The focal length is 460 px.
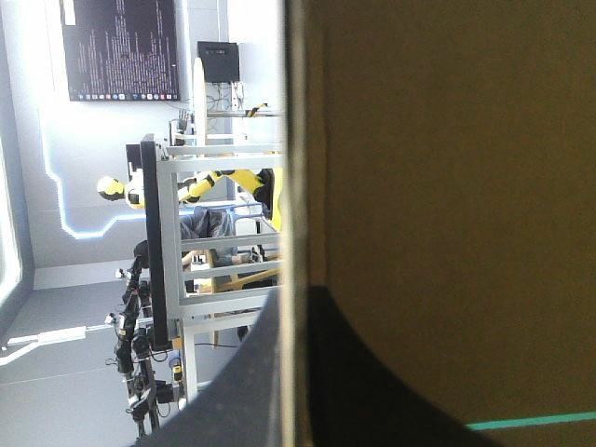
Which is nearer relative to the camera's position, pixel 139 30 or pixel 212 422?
pixel 212 422

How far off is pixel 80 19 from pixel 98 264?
2.220 m

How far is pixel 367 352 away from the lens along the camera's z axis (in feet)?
0.279

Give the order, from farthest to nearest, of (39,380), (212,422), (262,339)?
(39,380), (262,339), (212,422)

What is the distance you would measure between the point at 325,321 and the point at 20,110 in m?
4.623

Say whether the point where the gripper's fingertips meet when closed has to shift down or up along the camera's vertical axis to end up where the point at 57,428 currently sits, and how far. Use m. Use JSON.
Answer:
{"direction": "down", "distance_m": 1.362}

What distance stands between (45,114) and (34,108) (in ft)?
0.287

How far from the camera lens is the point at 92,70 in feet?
13.404

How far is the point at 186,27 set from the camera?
4.242 meters

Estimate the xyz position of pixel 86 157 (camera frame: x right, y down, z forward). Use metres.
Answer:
(-1.898, -0.391, 4.231)

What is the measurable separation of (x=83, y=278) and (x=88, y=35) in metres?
2.214

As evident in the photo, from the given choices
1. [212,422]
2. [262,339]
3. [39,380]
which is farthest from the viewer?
[39,380]

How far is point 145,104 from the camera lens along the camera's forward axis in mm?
4299

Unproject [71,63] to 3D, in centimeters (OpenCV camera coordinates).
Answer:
(-193.1, -118.7, 402.8)

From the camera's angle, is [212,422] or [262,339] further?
[262,339]

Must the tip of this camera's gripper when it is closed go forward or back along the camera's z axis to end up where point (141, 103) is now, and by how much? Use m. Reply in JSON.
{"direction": "forward", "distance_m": 4.164}

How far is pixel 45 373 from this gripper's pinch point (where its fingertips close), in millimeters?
3789

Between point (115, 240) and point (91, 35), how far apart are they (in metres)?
1.864

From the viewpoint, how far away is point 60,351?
11.446 ft

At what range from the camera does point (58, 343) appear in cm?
356.8

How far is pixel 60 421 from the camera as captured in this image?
9.473ft

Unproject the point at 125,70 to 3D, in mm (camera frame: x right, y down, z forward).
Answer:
(-1515, -1170, 4159)

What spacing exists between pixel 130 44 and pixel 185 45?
476 millimetres

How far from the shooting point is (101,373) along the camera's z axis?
3.279 m

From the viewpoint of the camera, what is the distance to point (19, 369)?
3.301m

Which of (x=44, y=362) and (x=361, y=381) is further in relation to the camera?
(x=44, y=362)

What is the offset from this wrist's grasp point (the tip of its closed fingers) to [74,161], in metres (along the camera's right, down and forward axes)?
(-1.997, -0.386, 4.087)
